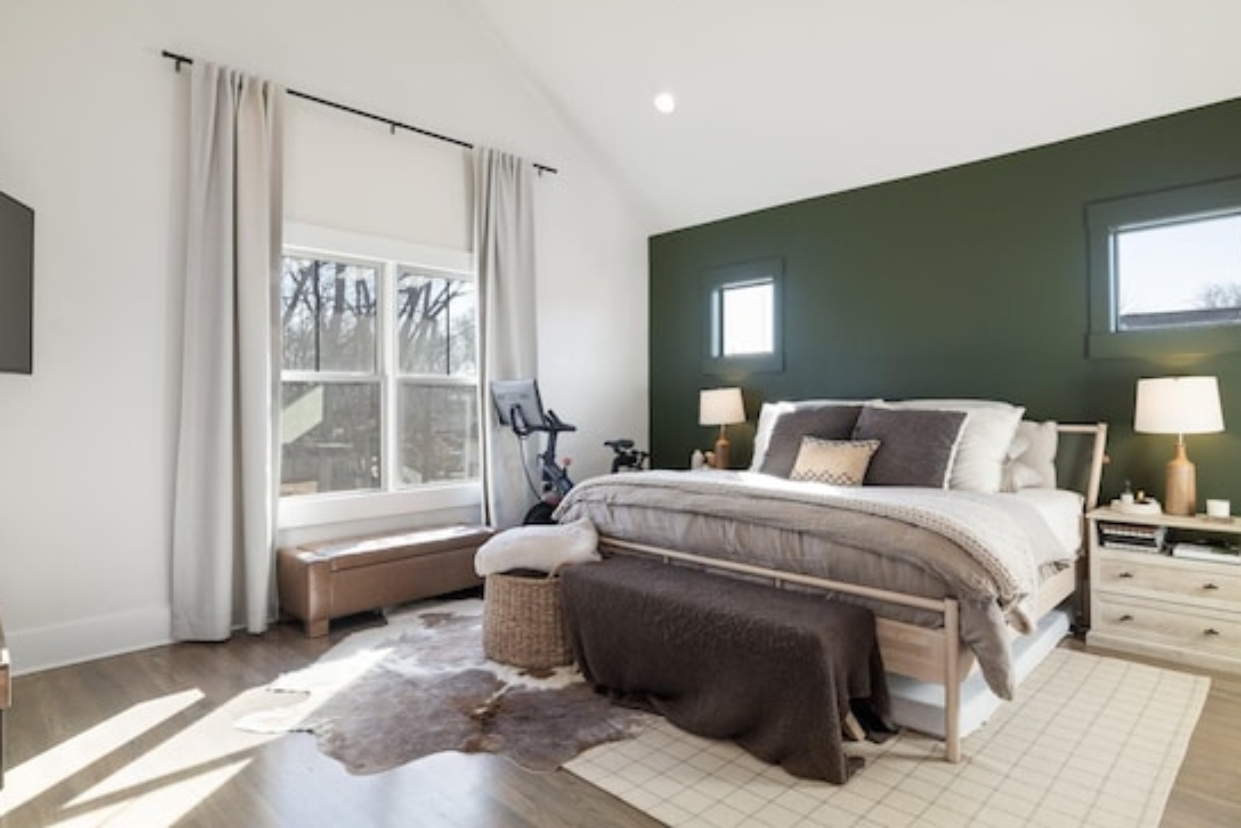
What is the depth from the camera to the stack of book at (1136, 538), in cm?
335.0
